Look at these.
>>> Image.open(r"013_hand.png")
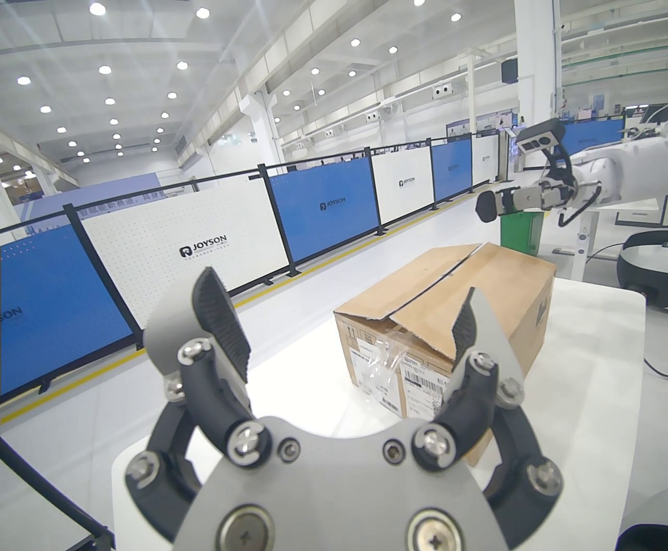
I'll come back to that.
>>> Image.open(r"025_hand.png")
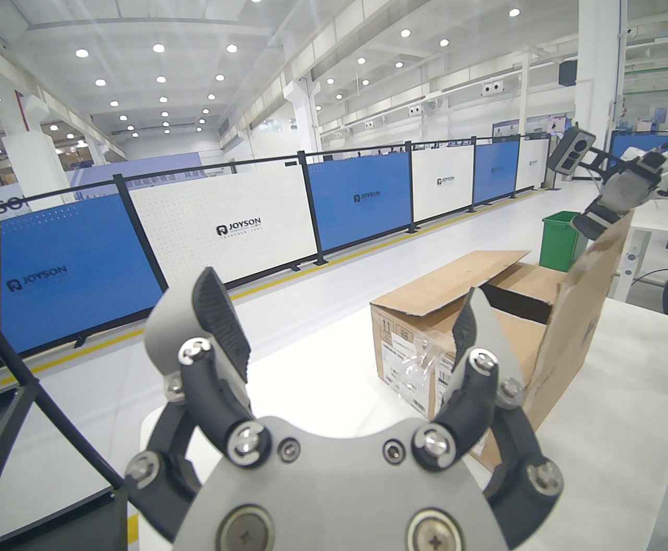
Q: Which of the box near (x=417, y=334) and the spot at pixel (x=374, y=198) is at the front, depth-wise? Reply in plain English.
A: Of the spot at pixel (x=374, y=198) and the box near (x=417, y=334), the one nearer the lens is the box near (x=417, y=334).
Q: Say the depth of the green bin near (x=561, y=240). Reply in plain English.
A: In camera coordinates, the green bin near (x=561, y=240) has a depth of 1.72 m.
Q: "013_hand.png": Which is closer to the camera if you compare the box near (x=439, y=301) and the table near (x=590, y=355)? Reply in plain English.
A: From the camera's viewpoint, the closer of the box near (x=439, y=301) and the table near (x=590, y=355) is the box.
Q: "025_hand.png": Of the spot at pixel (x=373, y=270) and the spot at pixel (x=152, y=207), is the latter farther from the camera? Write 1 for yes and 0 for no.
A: 0
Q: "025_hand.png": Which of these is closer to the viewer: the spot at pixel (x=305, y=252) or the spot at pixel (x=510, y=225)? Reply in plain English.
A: Depth-wise, of the spot at pixel (x=305, y=252) and the spot at pixel (x=510, y=225), the nearer is the spot at pixel (x=305, y=252).
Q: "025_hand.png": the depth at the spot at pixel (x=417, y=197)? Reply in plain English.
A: Relative to the camera, the spot at pixel (x=417, y=197) sits at a depth of 3.22 m.
